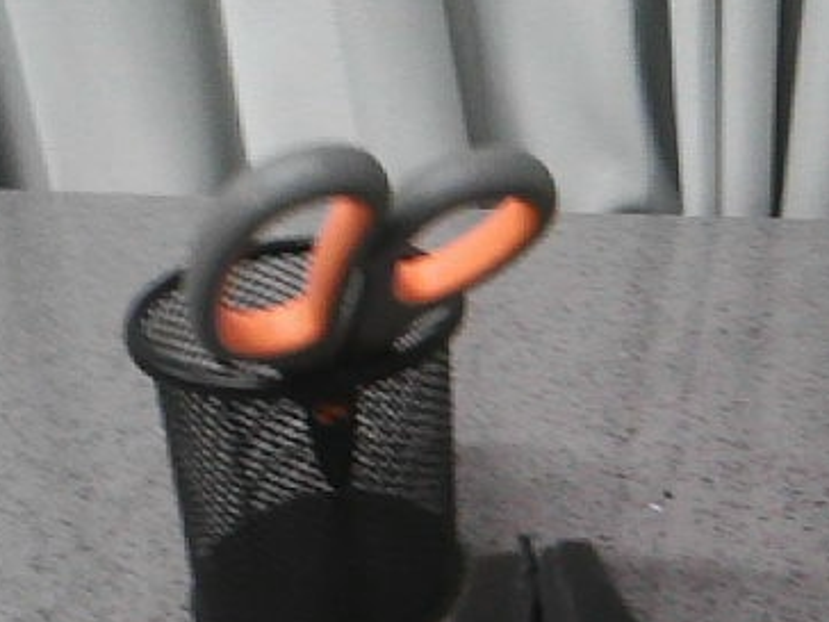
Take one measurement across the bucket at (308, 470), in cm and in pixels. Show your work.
Actual size ≈ 7.3 cm
Opposite edges: (174, 471), (454, 471)
Apparent size = 454 - 174 = 280 px
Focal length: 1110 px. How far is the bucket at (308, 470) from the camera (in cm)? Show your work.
Depth = focal length * actual size / apparent size = 1110 * 7.3 / 280 = 28.9 cm
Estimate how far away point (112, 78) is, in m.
0.620
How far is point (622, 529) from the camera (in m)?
0.363
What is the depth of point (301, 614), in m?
0.300
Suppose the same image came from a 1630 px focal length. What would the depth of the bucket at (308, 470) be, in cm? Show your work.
Depth = focal length * actual size / apparent size = 1630 * 7.3 / 280 = 42.5 cm
